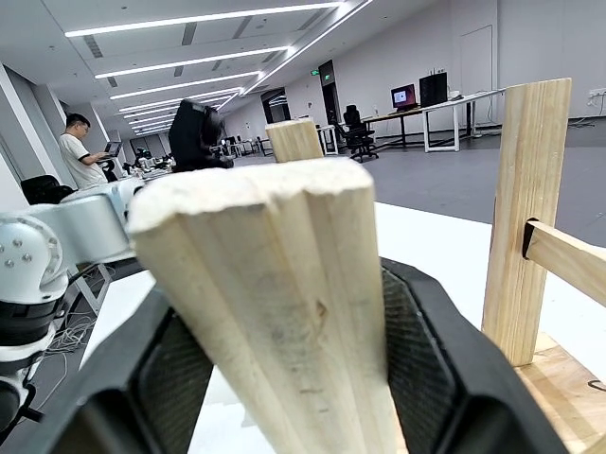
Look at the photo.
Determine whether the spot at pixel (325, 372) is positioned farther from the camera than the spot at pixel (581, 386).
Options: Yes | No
No
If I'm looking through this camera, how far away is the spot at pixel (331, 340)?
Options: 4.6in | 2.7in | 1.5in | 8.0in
2.7in
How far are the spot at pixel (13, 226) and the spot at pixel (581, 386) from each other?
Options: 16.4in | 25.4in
16.4in
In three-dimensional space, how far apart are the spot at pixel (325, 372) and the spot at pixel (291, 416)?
0.8in.
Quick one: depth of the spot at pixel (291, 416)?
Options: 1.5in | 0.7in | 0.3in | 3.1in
3.1in
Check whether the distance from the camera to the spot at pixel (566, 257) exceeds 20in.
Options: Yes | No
No
